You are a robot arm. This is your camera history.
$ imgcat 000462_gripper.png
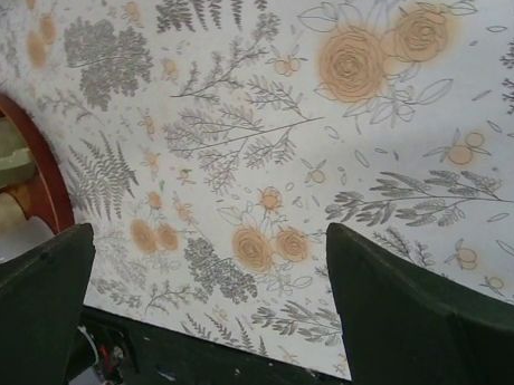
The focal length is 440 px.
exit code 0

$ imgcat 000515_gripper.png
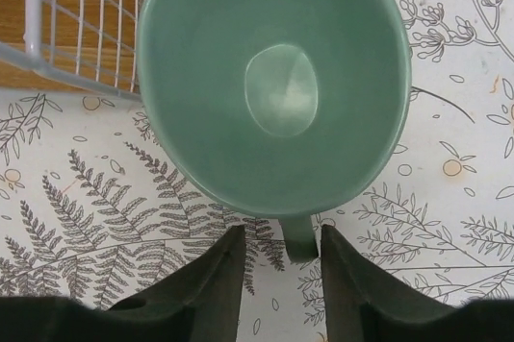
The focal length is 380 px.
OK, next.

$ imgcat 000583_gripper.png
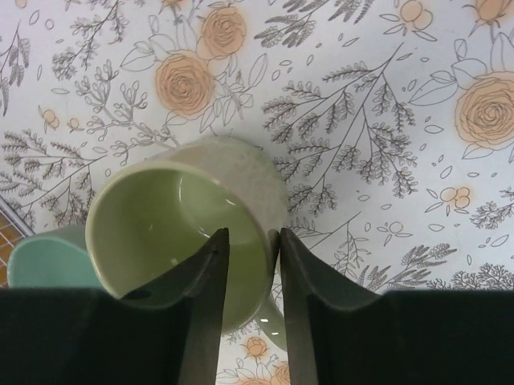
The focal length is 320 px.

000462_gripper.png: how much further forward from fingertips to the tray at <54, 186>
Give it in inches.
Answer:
9.7 in
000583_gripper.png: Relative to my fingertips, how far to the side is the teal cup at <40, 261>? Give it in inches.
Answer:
Left 5.8 in
